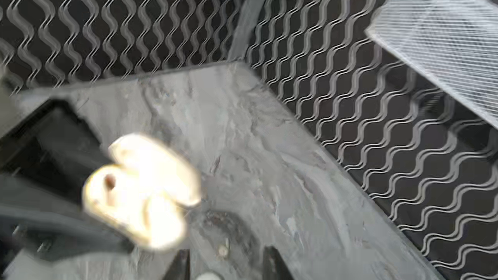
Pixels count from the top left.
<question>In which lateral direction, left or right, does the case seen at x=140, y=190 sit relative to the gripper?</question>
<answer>left</answer>
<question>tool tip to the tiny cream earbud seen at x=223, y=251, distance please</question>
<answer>38.5 centimeters</answer>
